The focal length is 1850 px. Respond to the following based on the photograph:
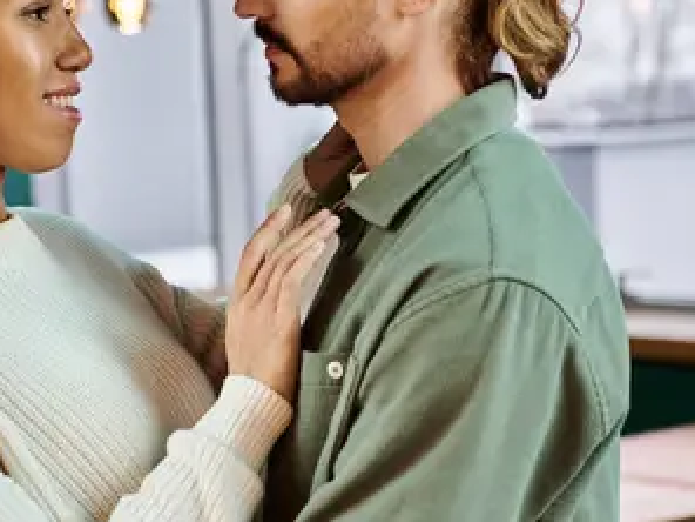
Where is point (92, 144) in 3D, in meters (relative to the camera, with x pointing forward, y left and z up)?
(7.78, 1.07, 0.49)

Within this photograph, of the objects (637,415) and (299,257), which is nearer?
(299,257)

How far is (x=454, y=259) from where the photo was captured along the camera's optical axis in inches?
60.0

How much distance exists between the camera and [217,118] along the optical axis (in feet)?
23.4

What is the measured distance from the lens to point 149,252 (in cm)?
774

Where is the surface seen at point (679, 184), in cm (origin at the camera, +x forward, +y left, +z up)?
(572, -101, 23)

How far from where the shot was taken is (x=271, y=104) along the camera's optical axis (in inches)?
283

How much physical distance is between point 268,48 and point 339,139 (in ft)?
0.72

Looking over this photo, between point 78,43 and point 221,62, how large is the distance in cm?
542

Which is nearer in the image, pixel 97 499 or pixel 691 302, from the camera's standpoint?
pixel 97 499

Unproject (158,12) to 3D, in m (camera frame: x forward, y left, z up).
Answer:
(7.52, 0.77, 1.01)

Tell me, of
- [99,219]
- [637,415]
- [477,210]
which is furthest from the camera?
[99,219]

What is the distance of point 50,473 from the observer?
160cm

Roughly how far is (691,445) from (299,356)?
2.96 metres

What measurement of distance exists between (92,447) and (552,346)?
1.37 ft

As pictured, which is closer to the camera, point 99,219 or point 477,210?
point 477,210

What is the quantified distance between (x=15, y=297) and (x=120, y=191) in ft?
20.2

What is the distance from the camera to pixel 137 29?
5.81 m

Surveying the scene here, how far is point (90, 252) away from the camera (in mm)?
1888

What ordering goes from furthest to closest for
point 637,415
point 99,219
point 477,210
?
1. point 99,219
2. point 637,415
3. point 477,210

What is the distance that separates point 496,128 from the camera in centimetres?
168

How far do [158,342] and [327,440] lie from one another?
0.29 metres

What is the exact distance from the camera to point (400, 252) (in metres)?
1.57
